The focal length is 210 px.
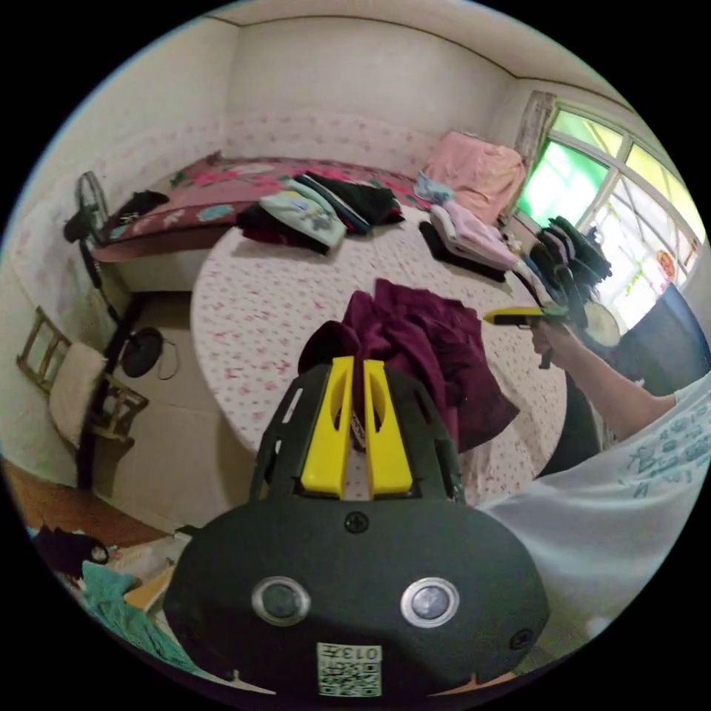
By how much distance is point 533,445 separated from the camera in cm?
39.8

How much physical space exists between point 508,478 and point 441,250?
0.76m

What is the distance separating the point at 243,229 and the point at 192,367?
1067mm

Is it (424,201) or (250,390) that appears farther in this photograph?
(424,201)

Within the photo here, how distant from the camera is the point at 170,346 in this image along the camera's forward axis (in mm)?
1129

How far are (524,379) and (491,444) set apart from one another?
10.57 inches

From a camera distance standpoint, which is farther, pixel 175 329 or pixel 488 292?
pixel 175 329

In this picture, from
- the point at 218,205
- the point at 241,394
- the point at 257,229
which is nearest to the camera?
the point at 241,394

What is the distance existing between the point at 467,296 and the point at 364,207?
0.47 m

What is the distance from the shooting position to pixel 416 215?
93.0 centimetres

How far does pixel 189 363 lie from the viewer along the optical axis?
111.8 centimetres

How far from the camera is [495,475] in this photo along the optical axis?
345mm

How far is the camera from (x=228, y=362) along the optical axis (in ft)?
1.17

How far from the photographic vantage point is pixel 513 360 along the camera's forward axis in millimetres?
528

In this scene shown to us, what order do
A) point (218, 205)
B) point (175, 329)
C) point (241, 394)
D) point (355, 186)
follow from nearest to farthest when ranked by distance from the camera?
point (241, 394) → point (355, 186) → point (218, 205) → point (175, 329)

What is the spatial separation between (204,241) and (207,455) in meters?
1.16

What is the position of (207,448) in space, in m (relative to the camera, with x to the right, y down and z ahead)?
(-0.849, 0.494, 0.931)

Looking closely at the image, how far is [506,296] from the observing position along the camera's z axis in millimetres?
718

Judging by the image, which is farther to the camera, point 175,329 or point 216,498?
point 175,329

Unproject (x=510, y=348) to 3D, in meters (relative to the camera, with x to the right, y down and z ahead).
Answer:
(0.482, -0.038, 0.551)

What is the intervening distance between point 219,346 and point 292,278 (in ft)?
0.82

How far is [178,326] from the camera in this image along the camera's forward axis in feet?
3.96

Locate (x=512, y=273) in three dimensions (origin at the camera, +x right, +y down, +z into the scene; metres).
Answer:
(0.825, -0.463, 0.873)
